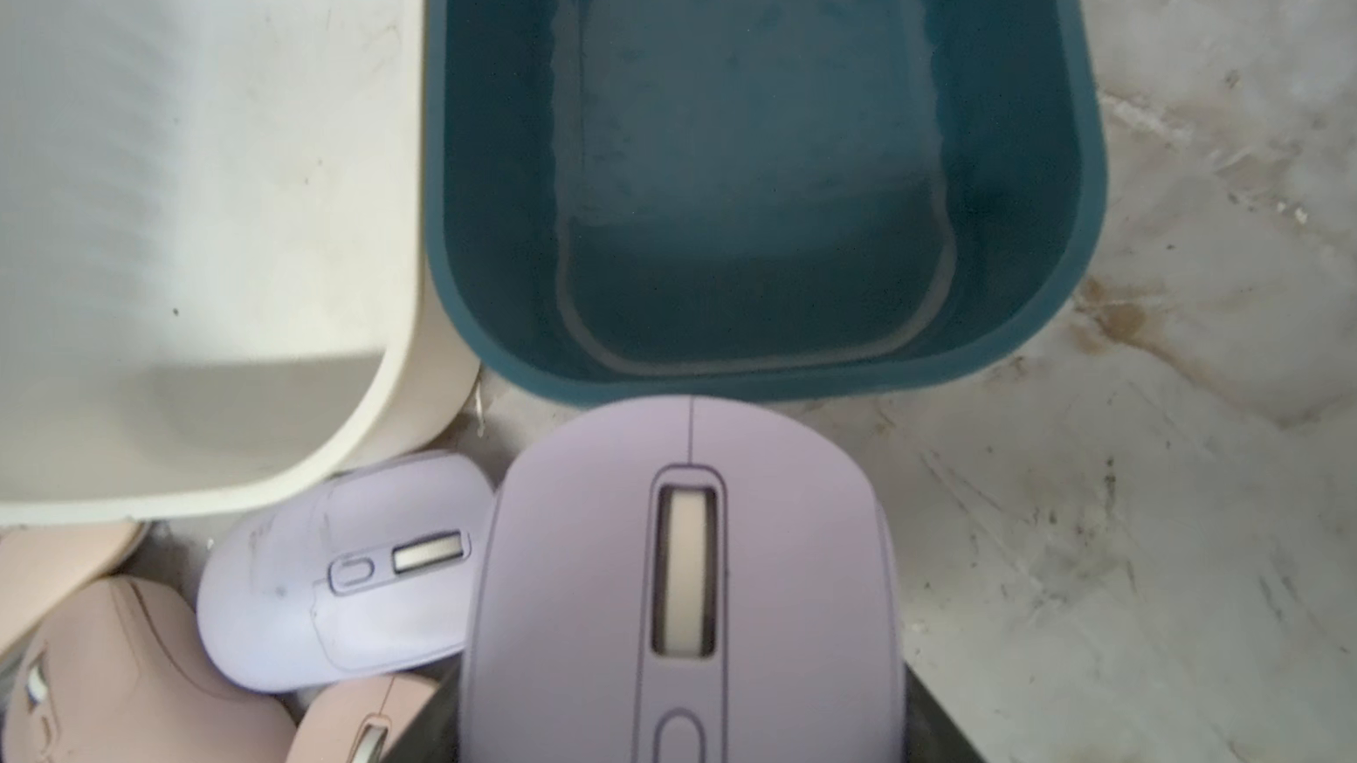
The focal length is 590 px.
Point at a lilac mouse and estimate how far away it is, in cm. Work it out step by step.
Position in the image: (680, 548)
Edge pixels: (470, 632), (898, 632)
Span in the image = 898 − 470 = 428 px
Physical span ≈ 5.0 cm
Distance = focal length × physical span / span in the image = 590 × 5.0 / 428 = 6.9 cm
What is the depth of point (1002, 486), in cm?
18.3
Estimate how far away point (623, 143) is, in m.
0.21
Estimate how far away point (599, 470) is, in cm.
7.6
